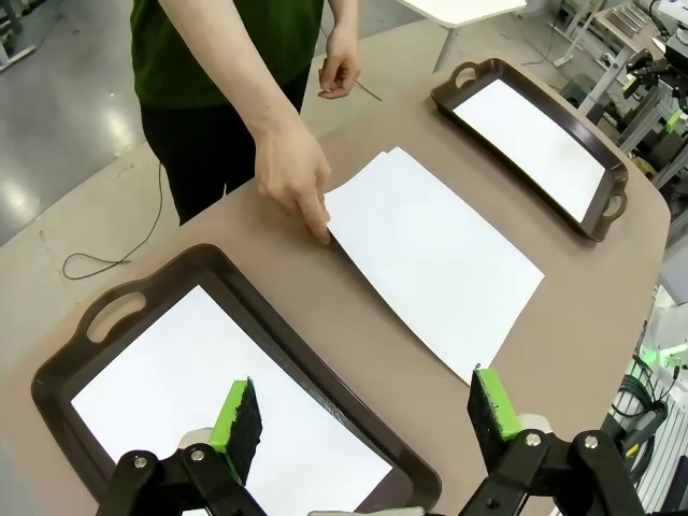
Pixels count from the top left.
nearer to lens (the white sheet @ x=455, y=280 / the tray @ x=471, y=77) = white sheet
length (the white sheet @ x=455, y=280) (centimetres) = 29.9
